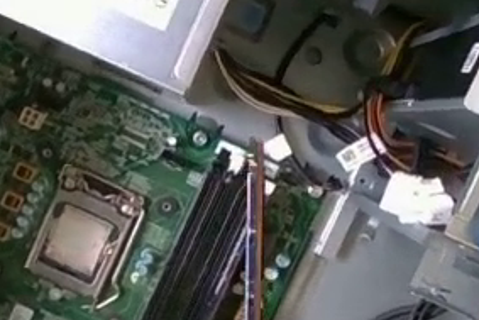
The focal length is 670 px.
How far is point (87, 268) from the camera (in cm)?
38.3
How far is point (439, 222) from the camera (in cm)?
26.3
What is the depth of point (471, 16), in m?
0.29
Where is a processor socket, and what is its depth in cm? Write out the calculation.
Location: (92, 219)
Edges: (67, 288), (108, 181)
Apparent size = √((108 − 67)² + (288 − 181)²) = 115 px
Real size ≈ 6.6 cm
Distance = focal length × real size / apparent size = 670 × 6.6 / 115 = 38.5 cm
